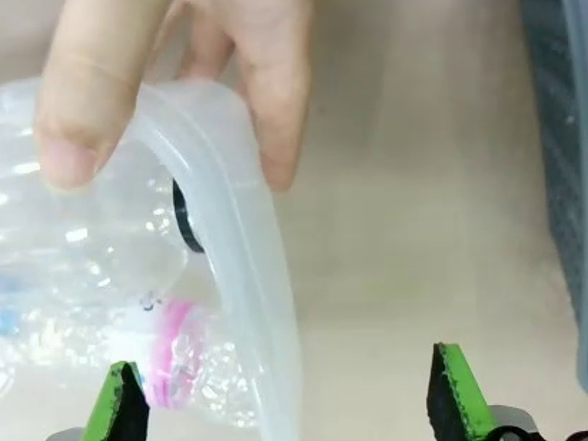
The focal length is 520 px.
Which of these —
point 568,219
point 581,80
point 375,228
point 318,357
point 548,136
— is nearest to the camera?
point 581,80

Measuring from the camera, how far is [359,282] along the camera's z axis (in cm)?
34.1

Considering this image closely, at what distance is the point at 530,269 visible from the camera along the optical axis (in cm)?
31.1

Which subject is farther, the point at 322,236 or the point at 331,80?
the point at 322,236

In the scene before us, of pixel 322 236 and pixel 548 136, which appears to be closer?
pixel 548 136

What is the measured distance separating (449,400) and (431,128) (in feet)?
0.638

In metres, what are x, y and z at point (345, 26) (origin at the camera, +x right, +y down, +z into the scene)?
(0.029, -0.107, 0.274)

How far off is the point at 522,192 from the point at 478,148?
0.130ft

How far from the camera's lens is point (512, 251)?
308 mm

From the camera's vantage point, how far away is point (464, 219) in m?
0.307

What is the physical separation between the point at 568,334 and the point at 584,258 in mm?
174

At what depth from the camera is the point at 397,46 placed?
0.894 feet

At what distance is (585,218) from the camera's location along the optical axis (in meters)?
0.173

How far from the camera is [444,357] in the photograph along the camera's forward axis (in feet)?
0.447

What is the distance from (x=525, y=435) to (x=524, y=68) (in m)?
0.220

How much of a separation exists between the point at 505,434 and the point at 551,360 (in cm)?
27.5

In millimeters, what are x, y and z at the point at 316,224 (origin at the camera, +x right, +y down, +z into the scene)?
(15, 2, 329)

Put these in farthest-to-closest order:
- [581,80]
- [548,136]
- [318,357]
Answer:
[318,357]
[548,136]
[581,80]

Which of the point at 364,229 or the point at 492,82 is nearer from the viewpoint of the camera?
the point at 492,82

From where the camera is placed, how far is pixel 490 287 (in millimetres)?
322

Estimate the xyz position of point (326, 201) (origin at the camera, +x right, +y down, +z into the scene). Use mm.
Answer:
(20, -12, 321)

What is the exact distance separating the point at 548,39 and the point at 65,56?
195 millimetres

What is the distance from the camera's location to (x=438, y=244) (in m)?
0.317
